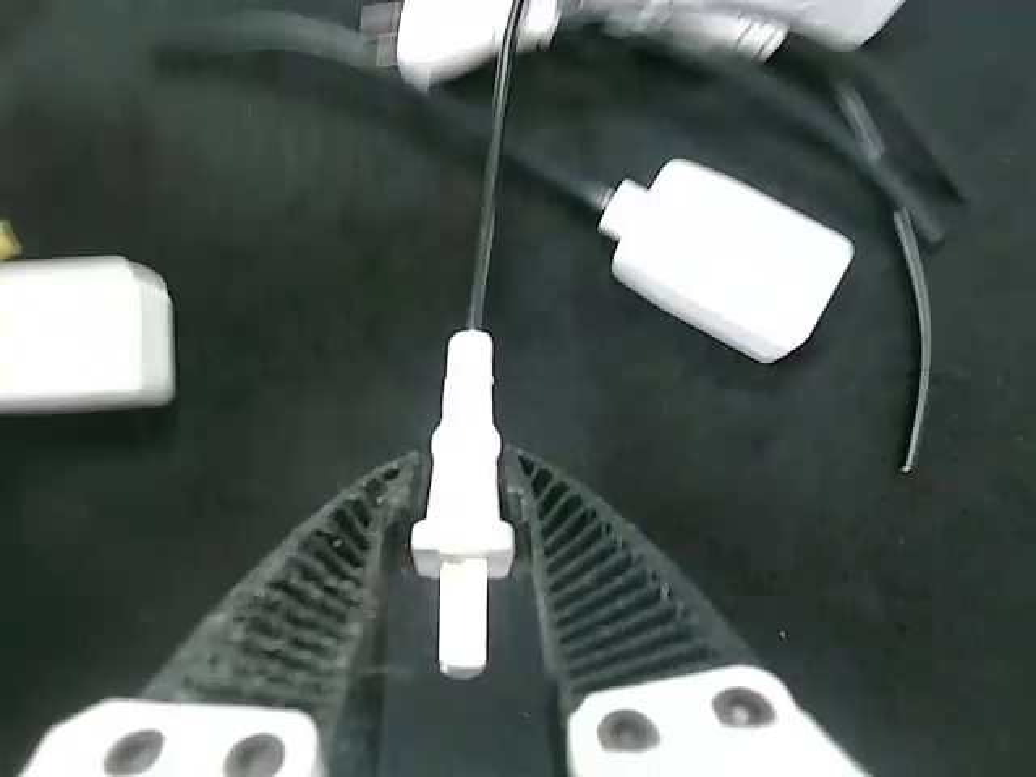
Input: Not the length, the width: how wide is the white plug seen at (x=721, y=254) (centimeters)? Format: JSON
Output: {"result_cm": 3.4}
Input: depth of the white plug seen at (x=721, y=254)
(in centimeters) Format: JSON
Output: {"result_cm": 17.0}
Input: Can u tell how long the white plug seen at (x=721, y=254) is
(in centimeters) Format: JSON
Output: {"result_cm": 5.7}
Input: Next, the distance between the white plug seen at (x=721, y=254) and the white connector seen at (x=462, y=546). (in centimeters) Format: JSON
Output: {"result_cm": 9.6}
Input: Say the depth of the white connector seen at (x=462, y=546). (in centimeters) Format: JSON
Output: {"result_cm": 11.6}
